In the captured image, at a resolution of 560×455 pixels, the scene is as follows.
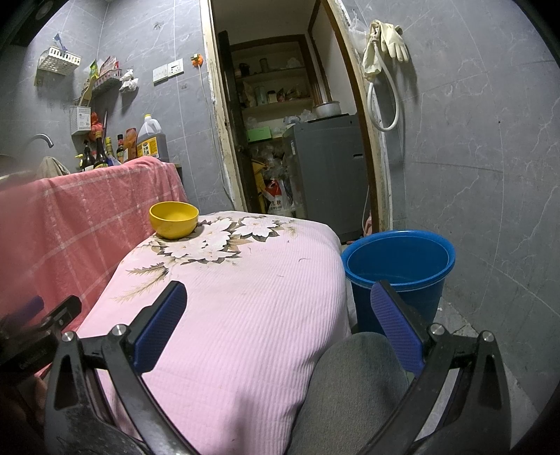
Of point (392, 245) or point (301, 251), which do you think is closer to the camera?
point (301, 251)

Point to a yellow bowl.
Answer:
[174, 219]

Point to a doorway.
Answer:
(291, 123)

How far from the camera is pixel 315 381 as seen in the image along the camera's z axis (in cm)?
15.8

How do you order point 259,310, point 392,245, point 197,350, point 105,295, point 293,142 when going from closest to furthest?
point 197,350
point 259,310
point 105,295
point 392,245
point 293,142

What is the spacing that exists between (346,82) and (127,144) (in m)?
1.51

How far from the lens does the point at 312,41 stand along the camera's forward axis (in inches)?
63.85

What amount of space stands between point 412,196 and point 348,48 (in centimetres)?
82.6

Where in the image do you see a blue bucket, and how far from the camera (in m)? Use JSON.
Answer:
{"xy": [399, 270], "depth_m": 0.523}

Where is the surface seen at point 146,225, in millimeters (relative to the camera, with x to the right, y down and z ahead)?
(-384, 9, 556)

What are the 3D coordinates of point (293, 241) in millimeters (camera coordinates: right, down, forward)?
(36, 40, 459)

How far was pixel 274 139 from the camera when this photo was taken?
1.98m

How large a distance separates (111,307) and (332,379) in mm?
332

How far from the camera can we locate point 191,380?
150 mm

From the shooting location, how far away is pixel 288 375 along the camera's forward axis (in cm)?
16.3

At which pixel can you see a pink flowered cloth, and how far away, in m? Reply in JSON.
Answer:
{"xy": [238, 298], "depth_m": 0.273}

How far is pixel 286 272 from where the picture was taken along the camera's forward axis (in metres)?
0.34

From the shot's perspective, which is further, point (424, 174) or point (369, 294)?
point (424, 174)

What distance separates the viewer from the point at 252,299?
0.27m

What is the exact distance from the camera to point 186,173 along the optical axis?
2.988ft

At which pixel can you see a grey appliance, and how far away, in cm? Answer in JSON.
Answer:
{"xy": [326, 175], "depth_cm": 129.6}

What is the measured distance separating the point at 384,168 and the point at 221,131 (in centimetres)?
78.1
